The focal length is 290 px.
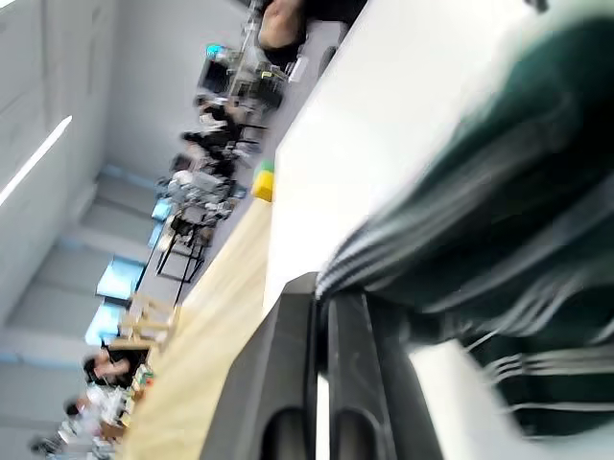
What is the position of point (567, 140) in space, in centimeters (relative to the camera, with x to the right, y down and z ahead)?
(6.2, -2.7, 7.0)

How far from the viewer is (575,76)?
0.220 ft

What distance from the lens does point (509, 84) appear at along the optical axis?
7.2 cm

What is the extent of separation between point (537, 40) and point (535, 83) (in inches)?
0.44

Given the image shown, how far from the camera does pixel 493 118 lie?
0.073 m

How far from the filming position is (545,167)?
0.072 m

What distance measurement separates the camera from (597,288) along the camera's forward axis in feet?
0.274

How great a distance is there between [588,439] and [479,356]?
0.067 m

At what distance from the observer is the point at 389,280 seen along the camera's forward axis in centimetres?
7.8

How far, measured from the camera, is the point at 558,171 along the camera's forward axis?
0.073 m

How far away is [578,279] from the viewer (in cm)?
8.3

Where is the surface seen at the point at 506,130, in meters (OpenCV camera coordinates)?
(0.048, -0.030, 0.073)

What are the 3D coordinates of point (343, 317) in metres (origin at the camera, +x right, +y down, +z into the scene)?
(0.007, 0.016, 0.068)

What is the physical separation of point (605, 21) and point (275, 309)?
0.103m

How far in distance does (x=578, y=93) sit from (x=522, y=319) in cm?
6.4

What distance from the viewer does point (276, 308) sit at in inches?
2.84

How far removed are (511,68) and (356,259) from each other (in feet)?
0.231

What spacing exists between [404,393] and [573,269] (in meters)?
0.067
